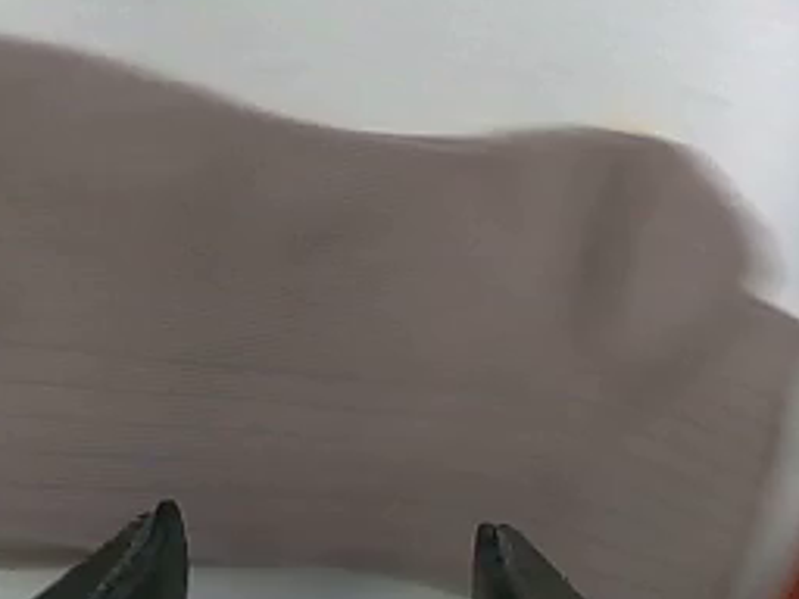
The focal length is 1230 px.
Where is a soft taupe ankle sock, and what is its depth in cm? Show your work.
Pixel: (29, 291)
Opposite edges: (217, 564), (286, 120)
Size in pixels = sqrt((286 - 217)^2 + (564 - 120)^2) = 449 px
Actual size: about 7.8 cm
Distance = focal length * actual size / size in pixels = 1230 * 7.8 / 449 = 21.4 cm
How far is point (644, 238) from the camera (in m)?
0.244
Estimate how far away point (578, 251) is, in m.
0.238
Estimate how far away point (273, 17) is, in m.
0.211
